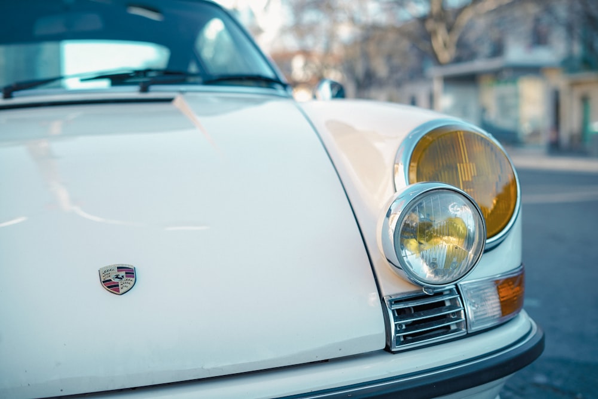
Estimate depth: the grille vent @ (425, 318). Reply in plain English. -> Looks like 1.29 m.
Along the viewing direction, how far away is the headlight @ (463, 170)? Reply in plain English. -> Depth: 1.38 m.
Estimate the distance between the camera and the chrome headlight ring @ (433, 234). Reply in plain English. -> Somewhere near 1.25 m.
How far away from the viewer does the surface at (41, 342) sit? Reply in plain English. -> Depth: 1.18 m.
the depth at the surface at (126, 204)? Reply in plain English. -> It's about 1.29 m away.
is the surface at (412, 152) closer than 0.6 m to the camera -> No.
